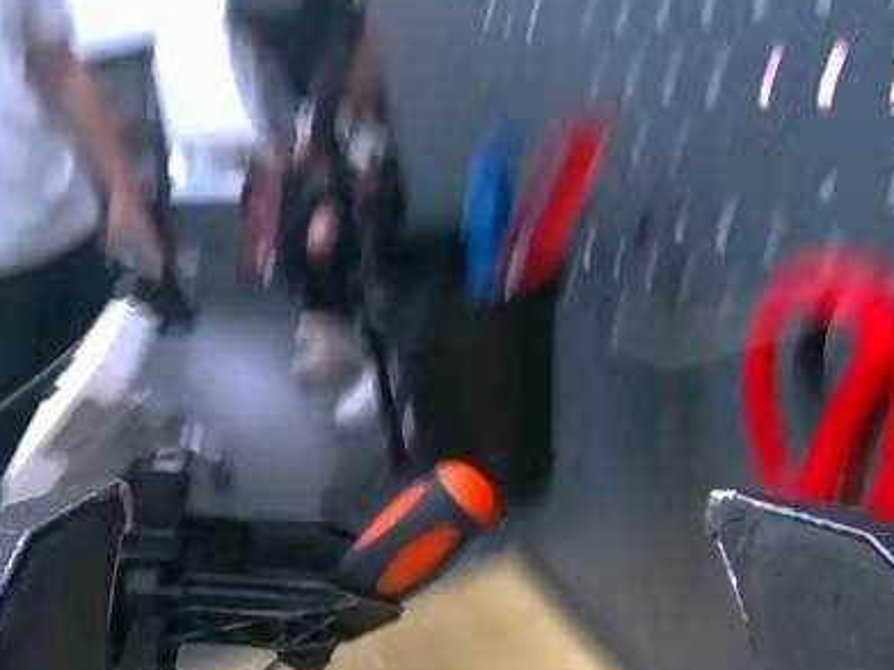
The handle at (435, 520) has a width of three centimetres.
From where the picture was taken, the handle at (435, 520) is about twenty-nine centimetres away.
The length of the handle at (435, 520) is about six centimetres.
